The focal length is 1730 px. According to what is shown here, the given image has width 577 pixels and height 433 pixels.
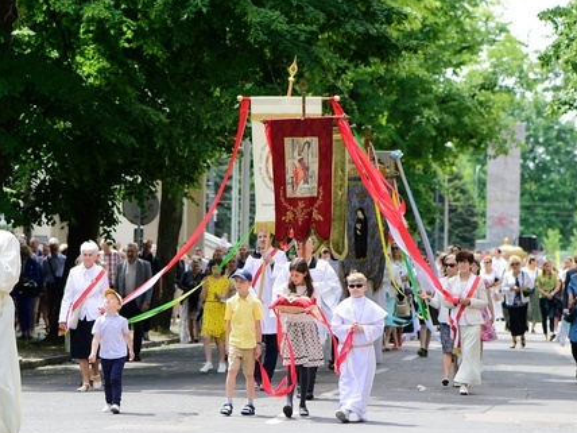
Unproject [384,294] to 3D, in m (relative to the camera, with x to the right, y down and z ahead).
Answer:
(1.73, 1.41, 31.18)

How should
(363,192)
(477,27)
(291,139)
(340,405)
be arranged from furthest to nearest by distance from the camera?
(477,27) > (363,192) > (291,139) > (340,405)

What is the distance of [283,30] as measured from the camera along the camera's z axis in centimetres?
2475

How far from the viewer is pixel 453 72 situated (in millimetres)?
49248

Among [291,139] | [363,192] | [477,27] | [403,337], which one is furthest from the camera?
[477,27]

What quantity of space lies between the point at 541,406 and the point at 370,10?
925 cm

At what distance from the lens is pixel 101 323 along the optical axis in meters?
18.9

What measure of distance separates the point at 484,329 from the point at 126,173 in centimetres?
1057

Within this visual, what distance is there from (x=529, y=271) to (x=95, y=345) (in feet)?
68.9

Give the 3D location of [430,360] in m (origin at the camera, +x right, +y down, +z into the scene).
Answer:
(2.52, 2.56, 30.79)

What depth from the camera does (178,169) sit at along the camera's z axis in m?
31.6

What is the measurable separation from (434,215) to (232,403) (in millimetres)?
34863

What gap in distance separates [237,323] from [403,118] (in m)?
26.2

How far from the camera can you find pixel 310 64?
25336 mm

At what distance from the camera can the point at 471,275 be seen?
2304 centimetres

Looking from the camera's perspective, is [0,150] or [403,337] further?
[403,337]

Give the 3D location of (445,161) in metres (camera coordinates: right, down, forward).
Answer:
(4.35, -1.53, 47.95)

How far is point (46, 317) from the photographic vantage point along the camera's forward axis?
34718 millimetres

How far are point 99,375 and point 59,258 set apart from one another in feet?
35.3

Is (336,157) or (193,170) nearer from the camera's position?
(336,157)

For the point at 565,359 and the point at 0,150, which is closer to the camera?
the point at 0,150

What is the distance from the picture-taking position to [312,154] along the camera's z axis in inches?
998

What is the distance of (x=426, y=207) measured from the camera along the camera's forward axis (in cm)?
5125
